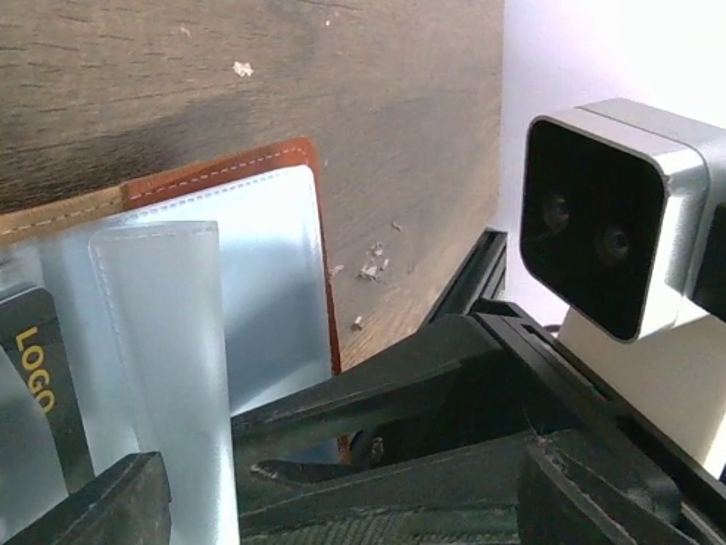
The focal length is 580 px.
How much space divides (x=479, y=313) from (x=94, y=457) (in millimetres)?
104

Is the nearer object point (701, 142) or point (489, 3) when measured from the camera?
point (701, 142)

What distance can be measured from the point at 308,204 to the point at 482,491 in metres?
0.077

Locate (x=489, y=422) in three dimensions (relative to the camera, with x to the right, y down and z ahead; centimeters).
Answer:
(3.3, 3.9, 15.1)

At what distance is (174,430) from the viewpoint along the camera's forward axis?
0.102m

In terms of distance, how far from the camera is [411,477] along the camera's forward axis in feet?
0.365

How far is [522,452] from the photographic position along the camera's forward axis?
4.56 inches

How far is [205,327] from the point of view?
0.102 m

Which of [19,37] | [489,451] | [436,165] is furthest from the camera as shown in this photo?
[436,165]

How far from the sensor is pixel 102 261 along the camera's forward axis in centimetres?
9.9

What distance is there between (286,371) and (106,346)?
0.053m

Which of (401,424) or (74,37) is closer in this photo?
(74,37)

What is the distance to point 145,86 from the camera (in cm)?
12.5

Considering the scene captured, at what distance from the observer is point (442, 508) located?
106 millimetres

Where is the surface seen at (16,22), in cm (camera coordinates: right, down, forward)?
(-5.9, -4.3, 9.5)

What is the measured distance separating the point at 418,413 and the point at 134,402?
0.226ft

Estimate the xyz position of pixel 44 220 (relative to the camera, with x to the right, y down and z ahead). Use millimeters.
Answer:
(-53, -9, 94)

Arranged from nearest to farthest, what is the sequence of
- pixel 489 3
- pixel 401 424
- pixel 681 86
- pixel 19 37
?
pixel 19 37 < pixel 401 424 < pixel 489 3 < pixel 681 86

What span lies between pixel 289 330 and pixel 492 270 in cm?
49.4

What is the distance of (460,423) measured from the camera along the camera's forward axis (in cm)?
15.1

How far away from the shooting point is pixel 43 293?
0.091 meters

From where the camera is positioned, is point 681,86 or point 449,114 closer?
point 449,114

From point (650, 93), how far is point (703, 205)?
549mm
